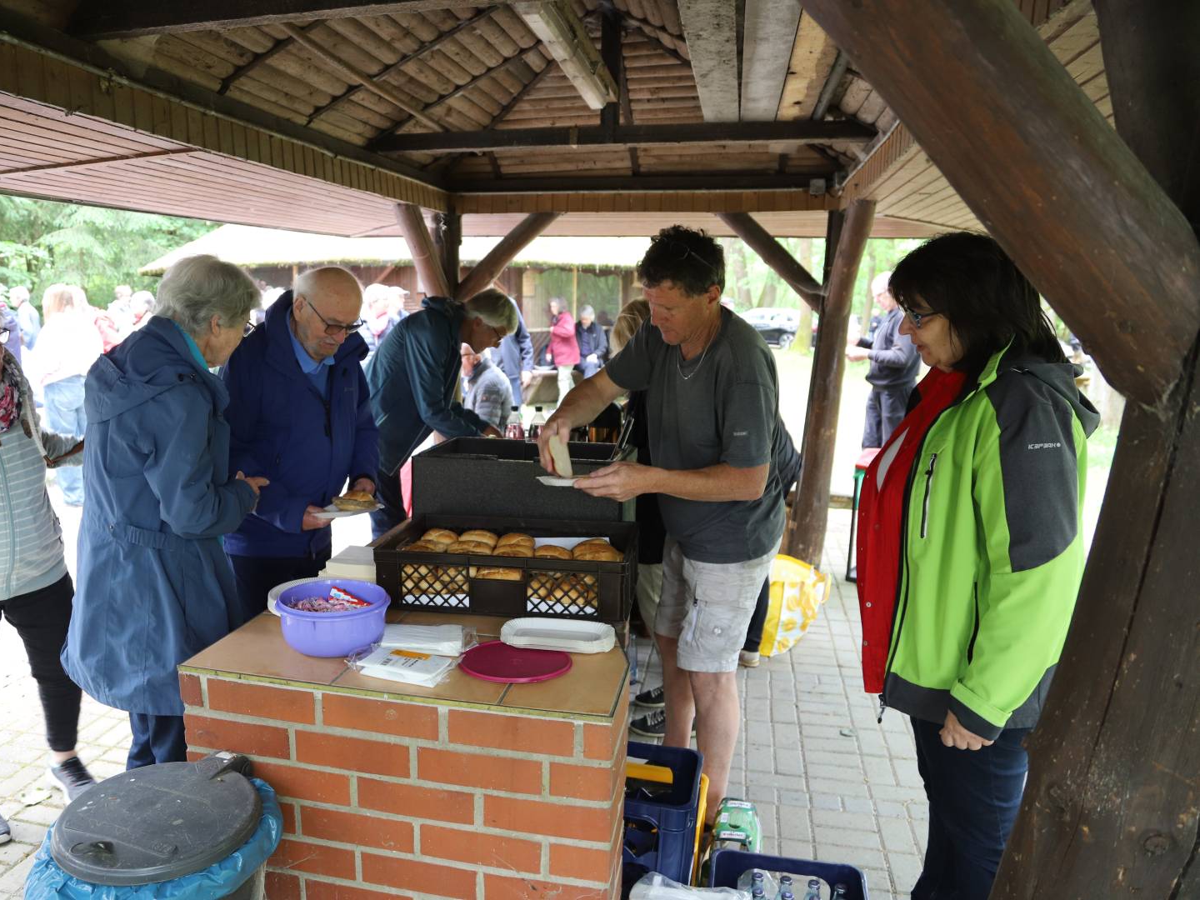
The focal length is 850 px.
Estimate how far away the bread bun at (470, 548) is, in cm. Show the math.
Edge pixels: (448, 546), (493, 549)
Actual size ≈ 11.5 cm
Size in pixels = sqrt((493 - 448)^2 + (549 - 546)^2) = 45 px
Depth = focal length * actual size / size in pixels = 850 * 11.5 / 45 = 217.2 cm
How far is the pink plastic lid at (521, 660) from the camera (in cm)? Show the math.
Edge pixels: (461, 655), (566, 673)
Actual size ≈ 22.7 cm
Size in pixels = sqrt((566 - 461)^2 + (673 - 655)^2) = 107 px
Depth = focal length * actual size / size in pixels = 850 * 22.7 / 107 = 180.3 cm
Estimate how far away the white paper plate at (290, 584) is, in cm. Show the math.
Edge pixels: (271, 613), (318, 576)
Actual size ≈ 14.3 cm
Size in pixels = sqrt((318 - 271)^2 + (613 - 576)^2) = 60 px
Depth = focal length * actual size / size in pixels = 850 * 14.3 / 60 = 202.6 cm
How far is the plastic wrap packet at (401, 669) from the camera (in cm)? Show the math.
Edge pixels: (352, 658), (447, 674)
Actual size ≈ 20.5 cm
Size in pixels = sqrt((447 - 352)^2 + (674 - 658)^2) = 96 px
Depth = focal length * actual size / size in pixels = 850 * 20.5 / 96 = 181.5 cm
